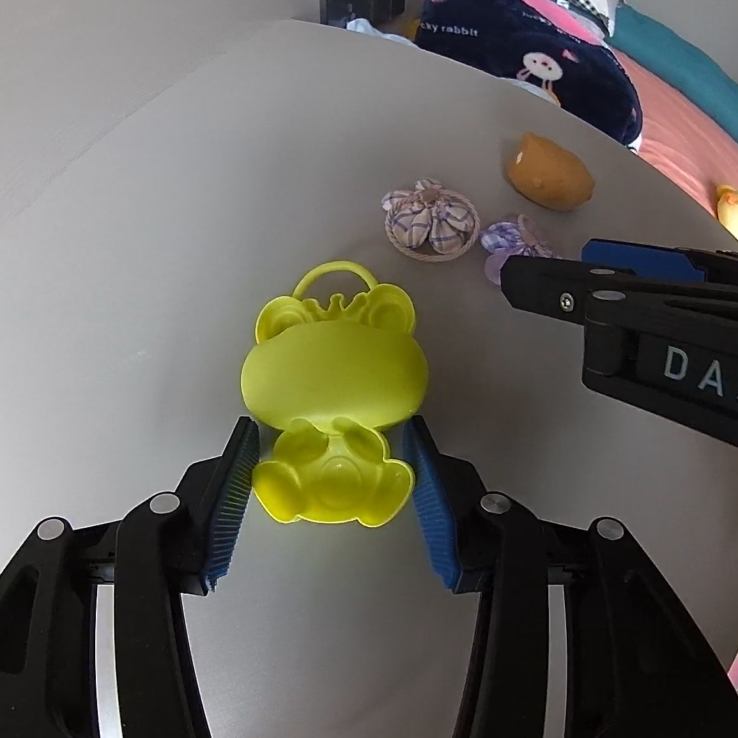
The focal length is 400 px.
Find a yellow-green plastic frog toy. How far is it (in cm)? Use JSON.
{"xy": [339, 373], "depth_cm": 10.5}
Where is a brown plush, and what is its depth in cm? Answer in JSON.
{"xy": [542, 171], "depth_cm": 14.8}
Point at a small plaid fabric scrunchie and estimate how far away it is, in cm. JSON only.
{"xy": [435, 217], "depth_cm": 14.8}
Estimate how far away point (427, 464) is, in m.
0.092
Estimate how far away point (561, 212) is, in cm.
16.7
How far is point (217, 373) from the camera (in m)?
0.134
